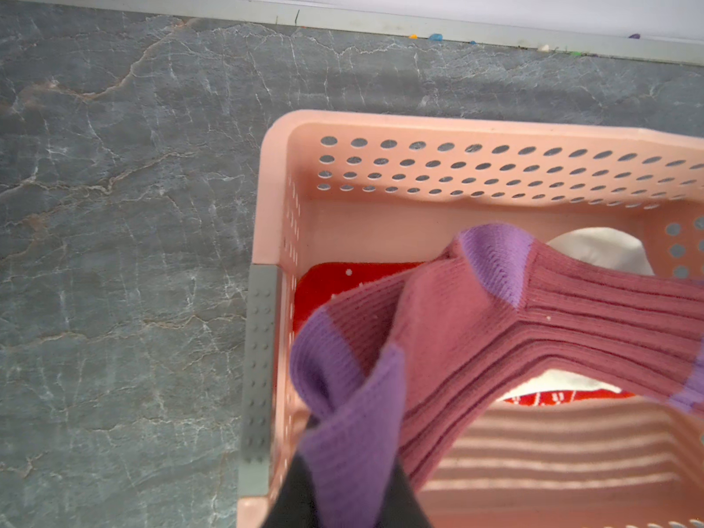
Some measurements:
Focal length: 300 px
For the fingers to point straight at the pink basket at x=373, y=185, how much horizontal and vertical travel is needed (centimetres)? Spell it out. Two centimetres to the right; four centimetres up
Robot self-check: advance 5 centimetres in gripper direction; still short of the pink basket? Yep
